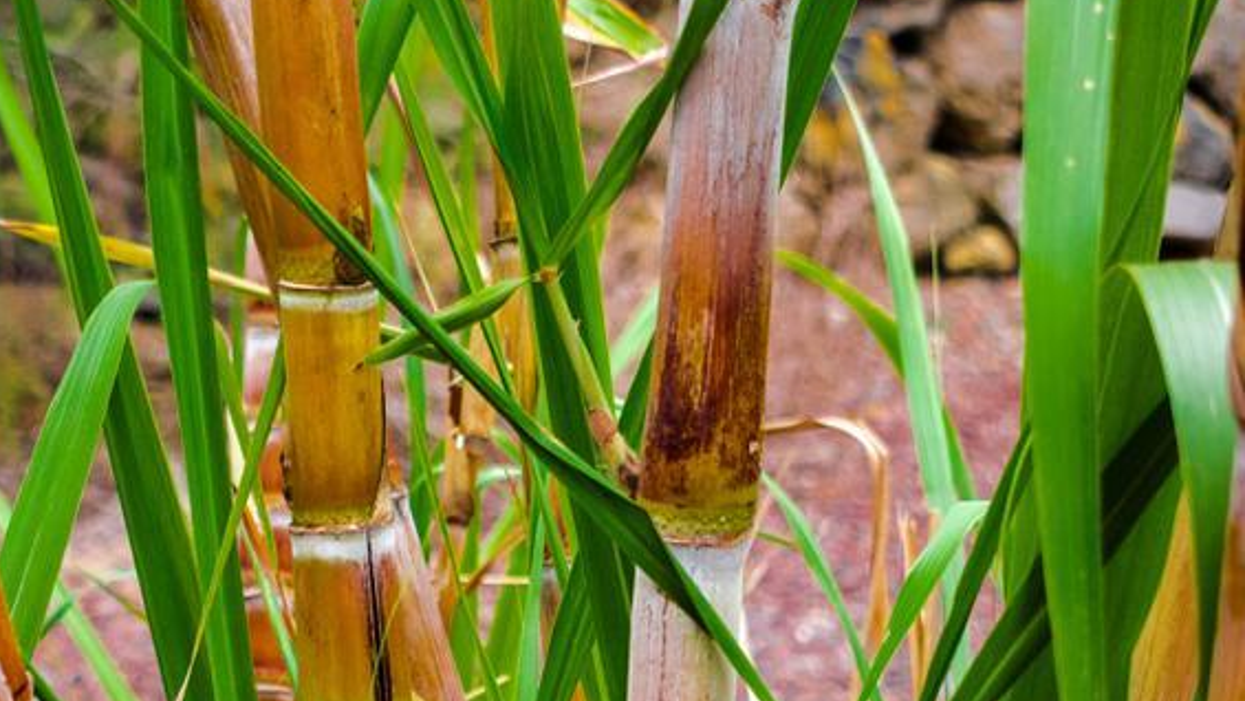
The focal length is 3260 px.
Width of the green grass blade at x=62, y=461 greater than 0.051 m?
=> nope
